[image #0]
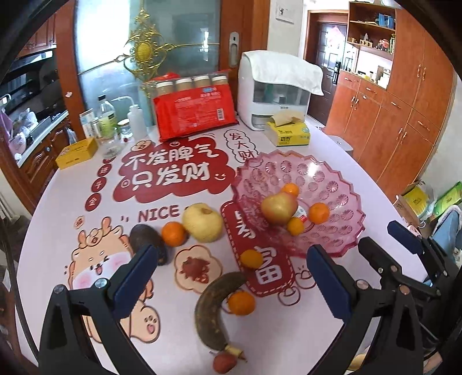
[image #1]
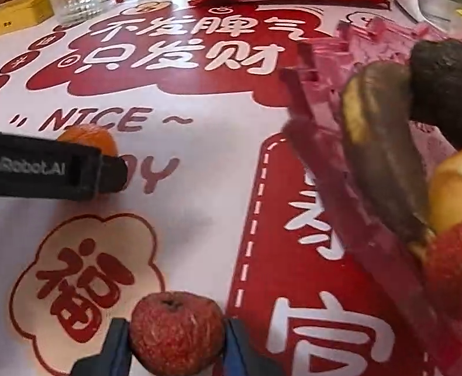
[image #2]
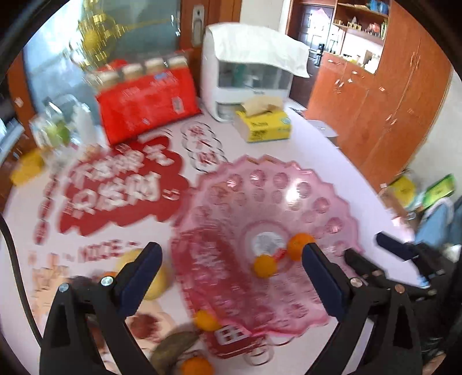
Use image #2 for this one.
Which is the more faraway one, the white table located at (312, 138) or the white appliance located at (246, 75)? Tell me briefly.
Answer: I think the white table.
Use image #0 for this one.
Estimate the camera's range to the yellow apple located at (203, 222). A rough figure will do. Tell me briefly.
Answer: That's 28cm.
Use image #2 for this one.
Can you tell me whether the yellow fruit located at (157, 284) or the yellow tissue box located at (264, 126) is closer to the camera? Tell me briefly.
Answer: Going with the yellow fruit.
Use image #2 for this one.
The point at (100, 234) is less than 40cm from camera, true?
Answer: Yes.
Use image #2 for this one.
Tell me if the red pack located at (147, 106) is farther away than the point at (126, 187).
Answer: Yes.
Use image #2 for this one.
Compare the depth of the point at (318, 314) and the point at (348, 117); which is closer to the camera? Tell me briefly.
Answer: Going with the point at (318, 314).
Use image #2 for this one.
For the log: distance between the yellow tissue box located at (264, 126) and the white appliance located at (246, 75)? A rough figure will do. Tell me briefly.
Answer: ~15cm
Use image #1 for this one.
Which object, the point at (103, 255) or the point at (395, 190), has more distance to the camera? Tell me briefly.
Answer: The point at (103, 255) is deeper.
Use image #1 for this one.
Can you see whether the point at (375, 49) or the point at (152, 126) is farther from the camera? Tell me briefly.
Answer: Looks like the point at (152, 126).
